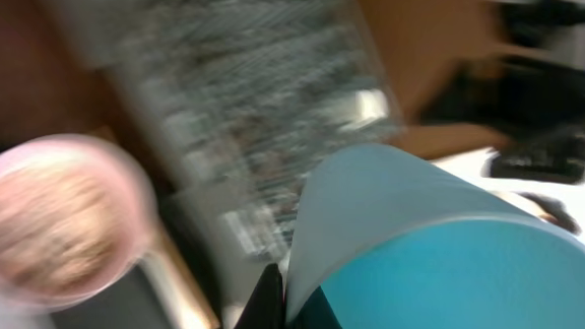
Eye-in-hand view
How do the point at 37,257 and the point at 264,20 compare, which is closer to the camera?
point at 37,257
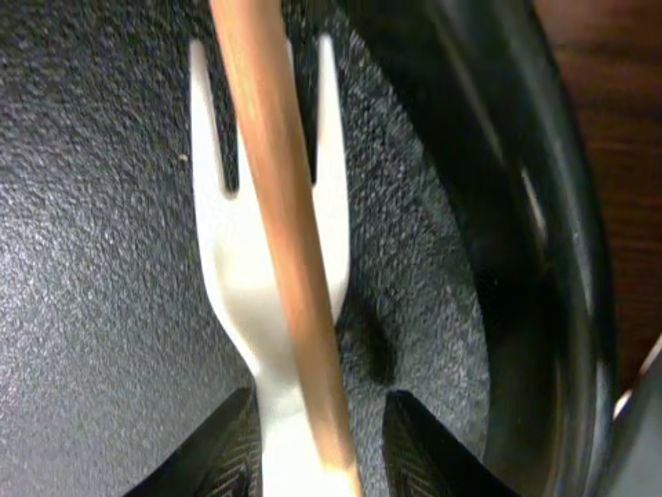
How do the point at 273,443 and the point at 266,122 compare, which is closer to the camera?
point at 266,122
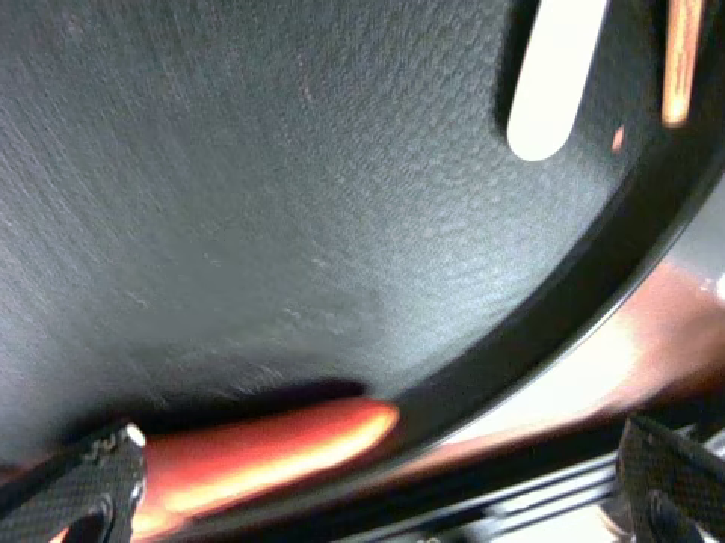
How do the point at 657,208 and the point at 178,59 compare, which is closer to the camera?
point at 178,59
